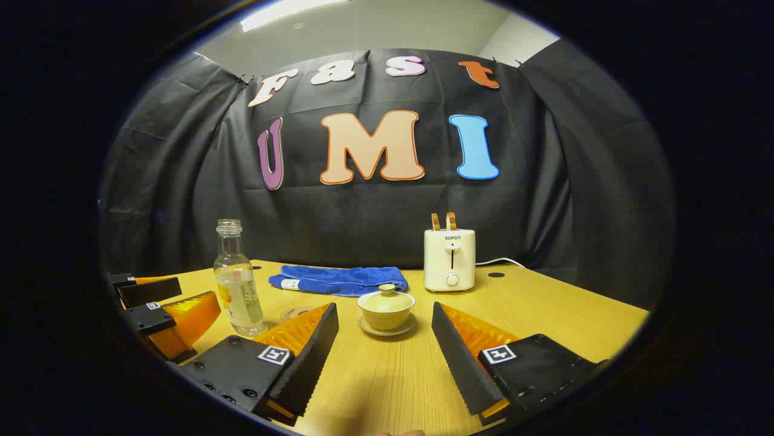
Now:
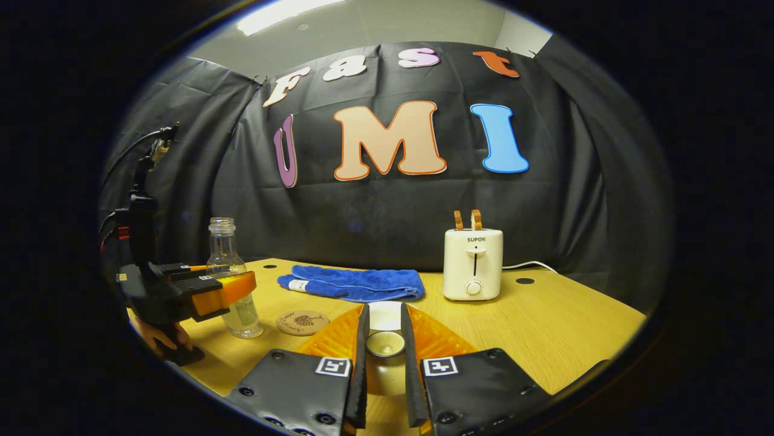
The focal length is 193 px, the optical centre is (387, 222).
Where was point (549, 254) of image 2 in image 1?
[518, 251]
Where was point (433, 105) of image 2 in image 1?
[415, 115]
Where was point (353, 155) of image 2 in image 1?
[338, 160]
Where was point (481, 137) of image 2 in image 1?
[456, 146]
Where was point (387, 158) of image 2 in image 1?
[371, 164]
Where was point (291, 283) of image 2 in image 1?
[283, 282]
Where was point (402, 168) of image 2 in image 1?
[384, 174]
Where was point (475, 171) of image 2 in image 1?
[450, 177]
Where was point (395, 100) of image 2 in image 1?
[380, 108]
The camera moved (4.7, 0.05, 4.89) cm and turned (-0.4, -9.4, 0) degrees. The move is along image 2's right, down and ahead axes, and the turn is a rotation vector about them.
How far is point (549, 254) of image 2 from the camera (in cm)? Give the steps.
In image 1: (518, 251)
Lens distortion: too large to triangulate
Depth ≈ 49.8 cm
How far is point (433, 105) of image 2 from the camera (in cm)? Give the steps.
In image 1: (415, 115)
Lens distortion: too large to triangulate
Depth ≈ 57.8 cm
